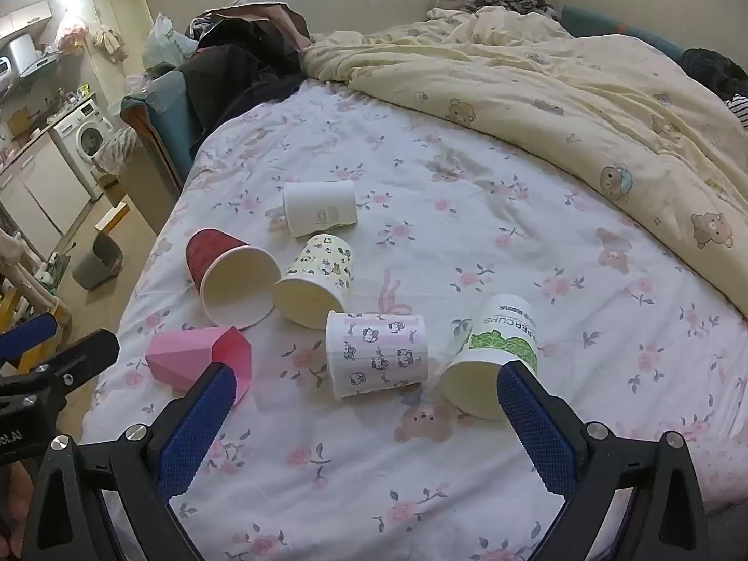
please estimate depth for the pink-print cup seen at (376,354)
A rough figure will do. Use a full sentence. The distance from the camera to the pink-print cup seen at (376,354) is 22 cm.
depth from camera for the green-print cup seen at (493,354)
A rough figure will do. Use a full sentence. The estimated depth of the green-print cup seen at (493,354) from the camera is 19 cm.
How wide does the hand have to open to take the pink-print cup seen at (376,354)? A rough figure will do. Use a full sentence. The estimated width of the pink-print cup seen at (376,354) is 7 cm.
